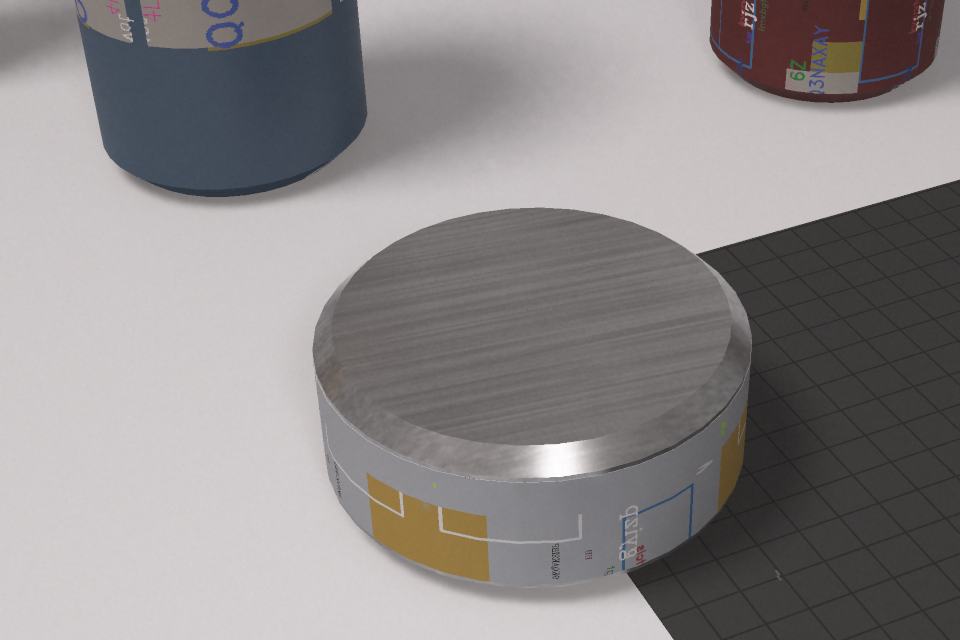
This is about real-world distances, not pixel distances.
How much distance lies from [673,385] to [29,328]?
162 millimetres

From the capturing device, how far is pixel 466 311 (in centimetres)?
31.5

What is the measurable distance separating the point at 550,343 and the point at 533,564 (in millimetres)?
42

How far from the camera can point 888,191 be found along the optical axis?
410 millimetres

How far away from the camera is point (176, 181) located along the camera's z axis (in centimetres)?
41.2

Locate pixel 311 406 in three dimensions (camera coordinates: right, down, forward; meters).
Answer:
(-0.036, 0.019, 0.350)

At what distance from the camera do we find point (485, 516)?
11.36 inches

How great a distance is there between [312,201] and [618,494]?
6.23 inches

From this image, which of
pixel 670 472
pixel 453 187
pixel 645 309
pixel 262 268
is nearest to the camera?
pixel 670 472

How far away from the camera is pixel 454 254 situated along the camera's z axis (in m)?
0.331

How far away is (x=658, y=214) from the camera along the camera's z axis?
1.331 ft

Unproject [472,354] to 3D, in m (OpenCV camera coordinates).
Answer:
(-0.001, 0.006, 0.304)

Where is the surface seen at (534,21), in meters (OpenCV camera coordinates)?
(0.017, -0.091, 0.495)

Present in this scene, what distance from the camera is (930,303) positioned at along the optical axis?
1.216 ft

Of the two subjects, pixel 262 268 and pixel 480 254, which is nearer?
pixel 480 254

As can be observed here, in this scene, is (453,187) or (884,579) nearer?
(884,579)

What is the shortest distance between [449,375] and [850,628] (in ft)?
0.281

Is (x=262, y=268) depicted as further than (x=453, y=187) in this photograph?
No

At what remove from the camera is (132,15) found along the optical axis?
387 millimetres

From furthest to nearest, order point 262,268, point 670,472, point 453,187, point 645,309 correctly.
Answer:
point 453,187 > point 262,268 > point 645,309 > point 670,472

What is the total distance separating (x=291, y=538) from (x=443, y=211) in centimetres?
12.0

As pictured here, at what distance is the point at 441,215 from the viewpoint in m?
0.409

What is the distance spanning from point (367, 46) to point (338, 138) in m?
0.073
